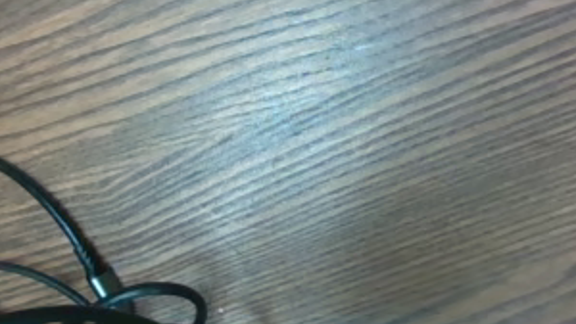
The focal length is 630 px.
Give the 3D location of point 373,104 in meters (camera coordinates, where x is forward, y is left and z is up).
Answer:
(0.254, -0.033, 0.022)

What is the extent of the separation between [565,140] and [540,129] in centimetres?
1.0

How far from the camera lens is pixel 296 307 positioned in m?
0.257

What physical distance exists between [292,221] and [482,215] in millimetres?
75

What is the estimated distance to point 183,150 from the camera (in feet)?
0.852

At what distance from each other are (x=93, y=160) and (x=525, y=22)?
0.180m

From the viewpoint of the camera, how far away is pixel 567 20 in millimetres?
248

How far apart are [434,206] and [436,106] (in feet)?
0.128

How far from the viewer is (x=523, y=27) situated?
249 mm

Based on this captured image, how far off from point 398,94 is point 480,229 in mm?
62

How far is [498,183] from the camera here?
0.821ft

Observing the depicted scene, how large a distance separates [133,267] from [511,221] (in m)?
0.156

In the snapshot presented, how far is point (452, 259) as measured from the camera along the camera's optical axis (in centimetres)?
25.2

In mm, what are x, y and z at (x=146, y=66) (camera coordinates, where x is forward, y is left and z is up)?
(261, 59, 40)

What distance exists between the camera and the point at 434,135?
25.2 cm

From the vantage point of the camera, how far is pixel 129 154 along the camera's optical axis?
0.858ft

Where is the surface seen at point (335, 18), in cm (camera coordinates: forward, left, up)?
(25.5, -1.8, 5.6)

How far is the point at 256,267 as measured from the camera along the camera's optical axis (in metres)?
0.258
